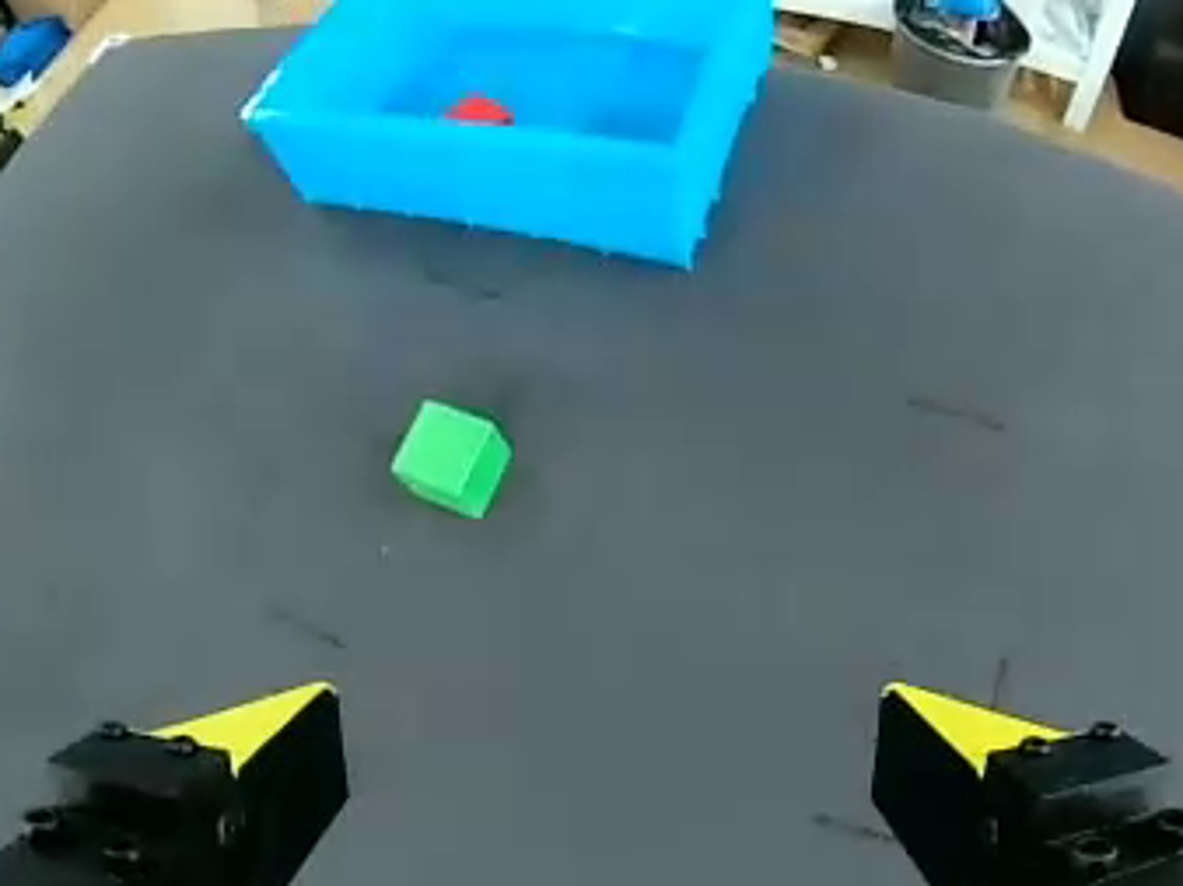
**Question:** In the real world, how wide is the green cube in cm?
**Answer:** 3.9 centimeters

